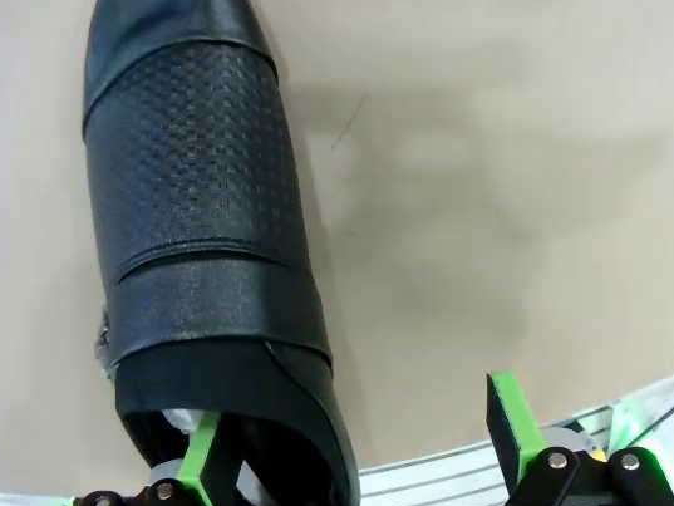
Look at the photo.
Could you estimate how far the spot at pixel (605,305) is from the camera?
Answer:
21.6 centimeters.
How big is the depth gap between the spot at pixel (395,103) and the pointed black leather shoe at pixel (193,210)?
Answer:
6.1 centimeters.
Tell me: the spot at pixel (137,217) or the spot at pixel (473,490), which is nearer the camera?
Answer:
The spot at pixel (137,217).
I'd like to know which is nearer the camera: the spot at pixel (493,269) or the spot at pixel (240,191).
Answer:
The spot at pixel (240,191).
Is the spot at pixel (672,371) less than 40 centimeters out from the lens? Write 1 for yes and 0 for no.
Answer:
1
Estimate the true distance between the spot at pixel (395,103) and the spot at pixel (473,490).
Answer:
39.7 centimeters.
